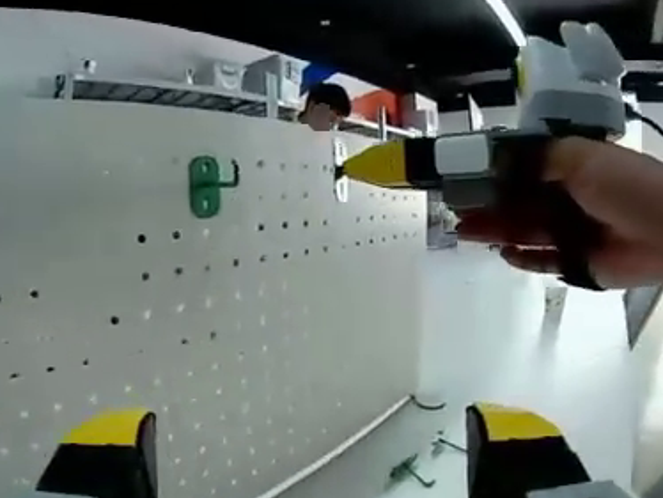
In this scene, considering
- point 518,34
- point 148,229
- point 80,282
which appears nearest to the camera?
point 80,282

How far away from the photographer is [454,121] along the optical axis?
530.4 cm

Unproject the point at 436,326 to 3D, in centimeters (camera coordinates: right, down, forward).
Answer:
(25.2, 18.5, 85.7)

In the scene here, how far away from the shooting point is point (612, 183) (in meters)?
0.150

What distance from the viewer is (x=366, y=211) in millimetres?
409

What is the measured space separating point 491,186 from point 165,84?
2.405 m

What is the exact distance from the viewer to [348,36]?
11.034 ft

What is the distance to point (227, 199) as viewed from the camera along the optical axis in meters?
0.273

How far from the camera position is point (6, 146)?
147 mm

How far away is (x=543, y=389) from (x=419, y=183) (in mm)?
506

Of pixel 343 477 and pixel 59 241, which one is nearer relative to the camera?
pixel 59 241

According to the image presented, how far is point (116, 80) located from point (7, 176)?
7.248 ft

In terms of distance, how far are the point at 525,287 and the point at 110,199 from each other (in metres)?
1.268

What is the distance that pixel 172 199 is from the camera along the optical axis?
0.238 metres

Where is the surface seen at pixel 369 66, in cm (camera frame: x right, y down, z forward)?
(47.3, -213.9, 403.8)

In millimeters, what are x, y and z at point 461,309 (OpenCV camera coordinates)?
(362, 167, 990)

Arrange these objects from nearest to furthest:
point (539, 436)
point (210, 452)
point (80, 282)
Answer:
point (539, 436) < point (80, 282) < point (210, 452)

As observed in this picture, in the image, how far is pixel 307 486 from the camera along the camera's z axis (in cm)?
35.2

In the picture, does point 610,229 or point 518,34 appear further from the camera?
point 518,34

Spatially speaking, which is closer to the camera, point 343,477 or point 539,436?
point 539,436

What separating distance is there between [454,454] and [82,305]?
42.6cm

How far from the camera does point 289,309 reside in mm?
333

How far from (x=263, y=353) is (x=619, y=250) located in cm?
28.1
